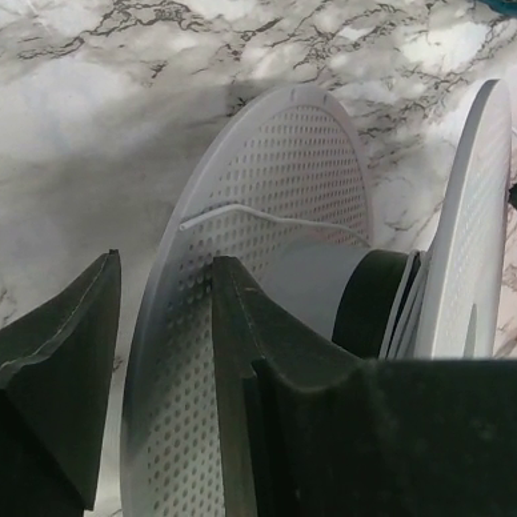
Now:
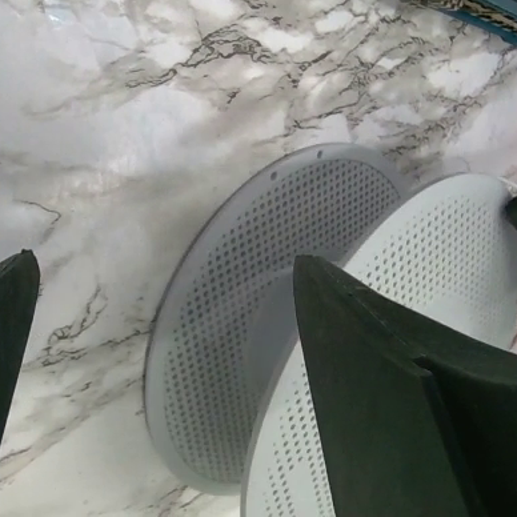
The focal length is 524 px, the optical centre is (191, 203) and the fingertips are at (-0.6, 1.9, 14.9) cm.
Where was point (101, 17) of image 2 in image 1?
out of view
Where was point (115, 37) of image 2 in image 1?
out of view
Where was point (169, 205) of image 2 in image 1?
[86, 196]
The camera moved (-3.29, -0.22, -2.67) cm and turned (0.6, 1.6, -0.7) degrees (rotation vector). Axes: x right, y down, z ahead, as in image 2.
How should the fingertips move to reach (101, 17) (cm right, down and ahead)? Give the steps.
Match in image 1: out of view, so can't triangulate
Depth by eye ≈ 17.0 cm
Right of the camera = (x − centre x) × depth ÷ focal length = (101 − 191) × 17.0 ÷ 524 = -2.9 cm
Down from the camera = (y − centre y) × depth ÷ focal length = (17 − 203) × 17.0 ÷ 524 = -6.0 cm
Offset = (right, down, depth) − fingertips = (-2.9, -6.0, 17.0) − (-0.6, 1.9, 14.9) = (-2.3, -7.9, 2.1) cm
Would closing now pinch that exact spot? no
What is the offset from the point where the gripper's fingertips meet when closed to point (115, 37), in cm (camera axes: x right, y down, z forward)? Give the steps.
Match in image 1: out of view, so can't triangulate
Depth by eye ≈ 17.4 cm
Right of the camera = (x − centre x) × depth ÷ focal length = (115 − 191) × 17.4 ÷ 524 = -2.5 cm
Down from the camera = (y − centre y) × depth ÷ focal length = (37 − 203) × 17.4 ÷ 524 = -5.5 cm
Offset = (right, down, depth) − fingertips = (-2.5, -5.5, 17.4) − (-0.6, 1.9, 14.9) = (-1.9, -7.4, 2.5) cm
Would closing now pinch that exact spot? no
